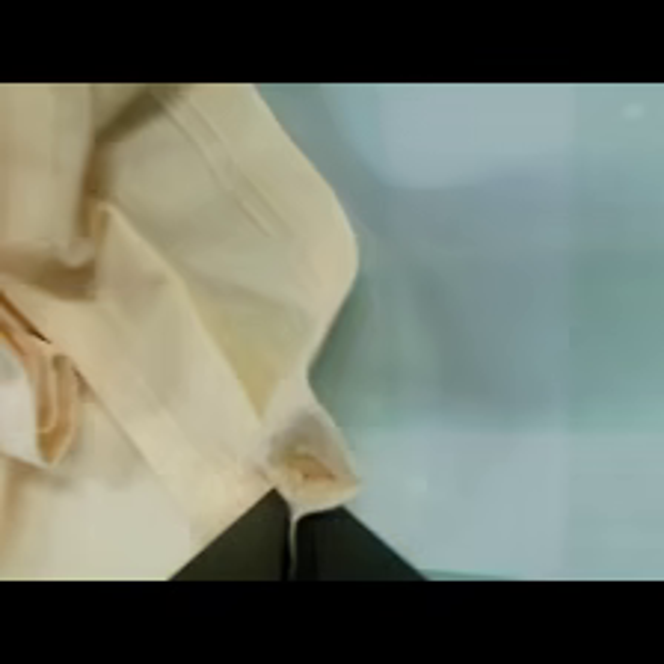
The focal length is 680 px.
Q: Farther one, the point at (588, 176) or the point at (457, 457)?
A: point at (457, 457)
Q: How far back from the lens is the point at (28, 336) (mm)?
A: 199
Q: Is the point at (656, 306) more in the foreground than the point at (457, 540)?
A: Yep
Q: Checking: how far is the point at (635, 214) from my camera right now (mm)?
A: 134
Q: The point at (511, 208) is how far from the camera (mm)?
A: 143
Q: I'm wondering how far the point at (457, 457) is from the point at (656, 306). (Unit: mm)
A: 56
